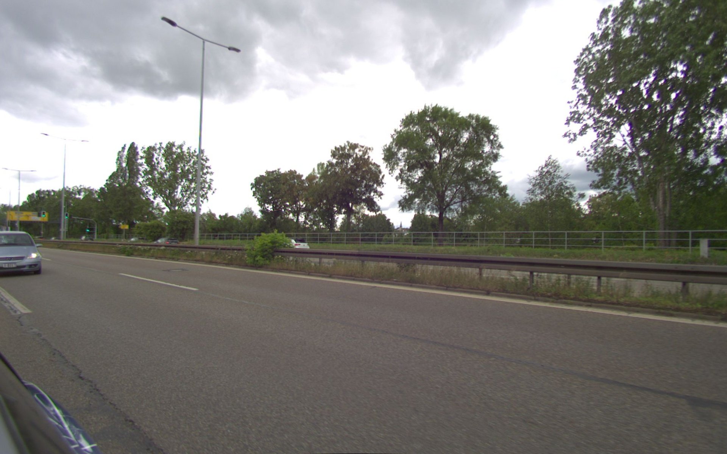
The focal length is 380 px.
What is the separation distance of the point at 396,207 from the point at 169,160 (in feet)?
162

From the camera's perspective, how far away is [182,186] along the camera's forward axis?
75.7m

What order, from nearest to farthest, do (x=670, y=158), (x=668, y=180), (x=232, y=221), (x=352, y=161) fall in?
1. (x=670, y=158)
2. (x=668, y=180)
3. (x=352, y=161)
4. (x=232, y=221)

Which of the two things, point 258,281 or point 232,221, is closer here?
point 258,281

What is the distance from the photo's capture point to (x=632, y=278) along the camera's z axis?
7.79 metres

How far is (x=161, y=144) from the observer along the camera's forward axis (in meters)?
73.8

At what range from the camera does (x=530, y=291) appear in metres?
8.06

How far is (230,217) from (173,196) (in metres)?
20.3

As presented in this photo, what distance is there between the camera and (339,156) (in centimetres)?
4181

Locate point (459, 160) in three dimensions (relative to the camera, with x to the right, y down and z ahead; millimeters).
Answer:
(9491, -5888, 35323)

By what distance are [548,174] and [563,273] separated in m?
28.7

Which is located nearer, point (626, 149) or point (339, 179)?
point (626, 149)

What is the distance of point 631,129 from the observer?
82.5 feet

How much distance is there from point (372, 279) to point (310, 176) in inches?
1644

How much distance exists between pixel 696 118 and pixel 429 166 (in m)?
20.6

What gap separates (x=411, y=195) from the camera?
38.3 metres

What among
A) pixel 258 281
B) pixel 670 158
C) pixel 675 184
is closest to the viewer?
pixel 258 281

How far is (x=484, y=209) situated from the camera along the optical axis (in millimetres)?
37755

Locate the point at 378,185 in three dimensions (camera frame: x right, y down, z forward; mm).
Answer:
(2271, -4428, 42282)

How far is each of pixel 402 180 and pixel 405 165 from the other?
2.17 metres

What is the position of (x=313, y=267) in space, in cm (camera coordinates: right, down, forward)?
(-146, 133, 1248)

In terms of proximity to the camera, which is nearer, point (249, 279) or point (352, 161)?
point (249, 279)

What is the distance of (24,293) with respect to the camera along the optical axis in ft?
30.4
